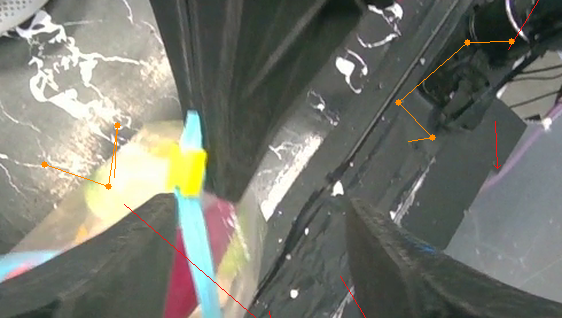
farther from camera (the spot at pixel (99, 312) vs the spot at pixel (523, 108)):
the spot at pixel (523, 108)
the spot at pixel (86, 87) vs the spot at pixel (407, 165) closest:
the spot at pixel (86, 87)
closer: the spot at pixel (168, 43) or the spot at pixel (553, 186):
the spot at pixel (168, 43)
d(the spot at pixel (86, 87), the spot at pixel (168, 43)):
0.27 m
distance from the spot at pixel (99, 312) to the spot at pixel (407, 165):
0.40 m
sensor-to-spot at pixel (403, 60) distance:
0.47 m
